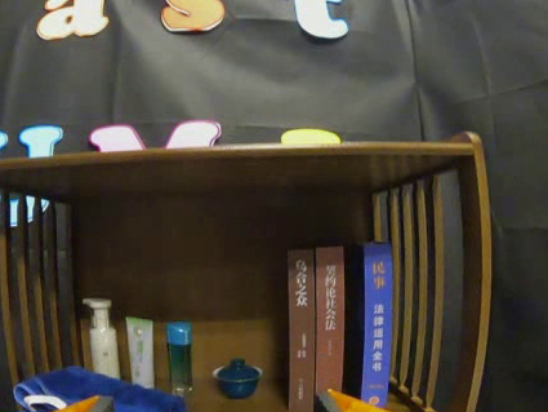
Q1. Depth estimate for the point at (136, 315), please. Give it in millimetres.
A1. ~694 mm

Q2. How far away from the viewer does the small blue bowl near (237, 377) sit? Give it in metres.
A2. ~0.579 m

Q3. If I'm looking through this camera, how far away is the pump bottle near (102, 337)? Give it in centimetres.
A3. ~58.4 cm

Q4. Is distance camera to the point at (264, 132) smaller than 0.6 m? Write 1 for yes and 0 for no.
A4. 0

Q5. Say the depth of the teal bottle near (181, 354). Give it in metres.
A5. ~0.603 m

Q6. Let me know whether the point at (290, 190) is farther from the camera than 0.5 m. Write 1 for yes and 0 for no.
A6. 1

